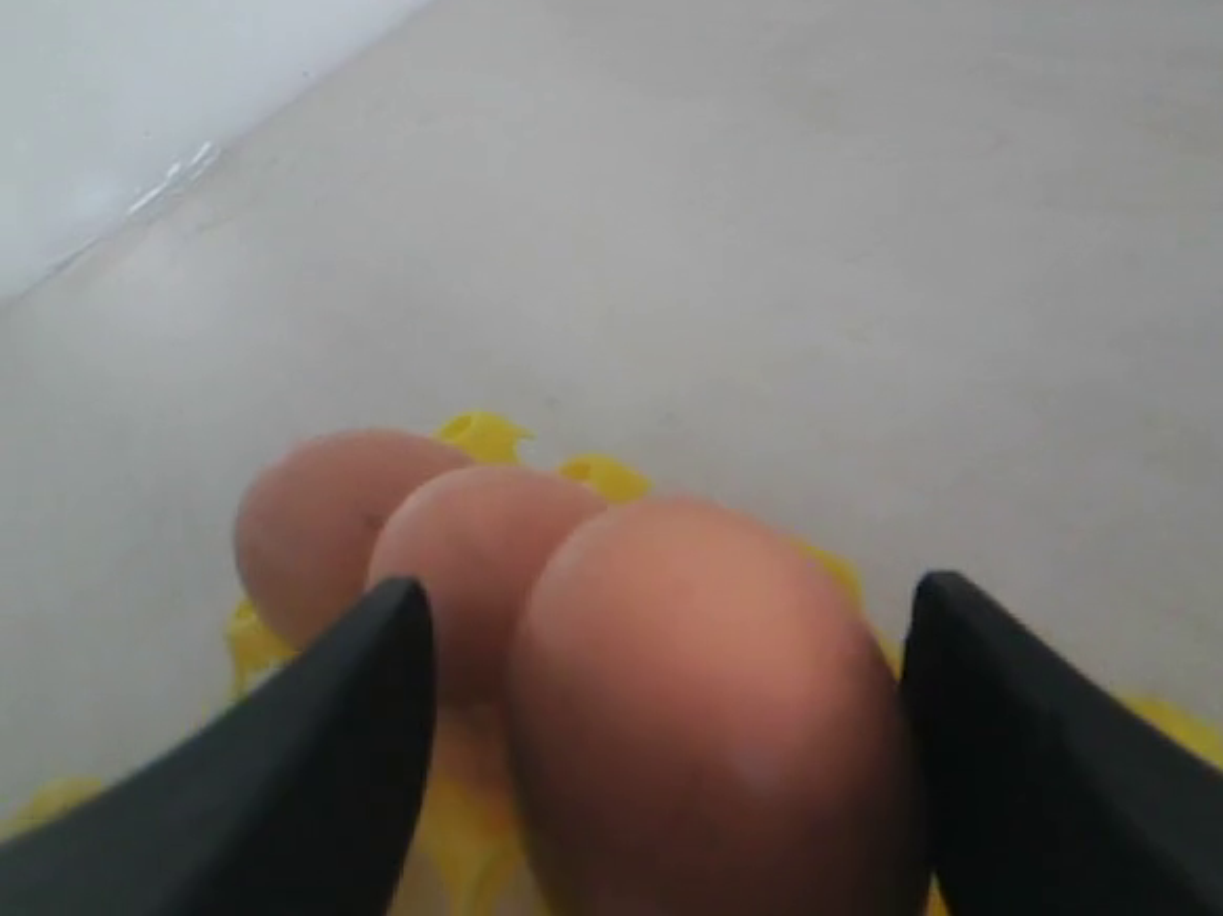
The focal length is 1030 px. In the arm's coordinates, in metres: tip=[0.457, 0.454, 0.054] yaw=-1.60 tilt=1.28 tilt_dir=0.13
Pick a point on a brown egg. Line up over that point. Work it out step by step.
Brown egg: pixel (715, 709)
Going straight down, the gripper lands at: (665, 645)
Gap right in the image ≈ 0.013 m
Gap up in the image ≈ -0.022 m
Image right, in the arm's axes = (cos(yaw), sin(yaw)) = (cos(-1.60), sin(-1.60)) = (-0.029, -1.000)
Image up, in the arm's axes = (-sin(yaw), cos(yaw)) = (1.000, -0.029)
Move = gap right × image right + gap up × image up = 0.013 × (-0.029, -1.000) + (-0.022) × (1.000, -0.029) = (-0.022, -0.012) m
New position = tip + move = (0.457, 0.454) + (-0.022, -0.012) = (0.435, 0.442) m
Length of the move = √((-0.022)² + (-0.012)²) = 0.025 m
Lined up before moving (within 0.02 m)? 0.025 ≥ 0.02, so no
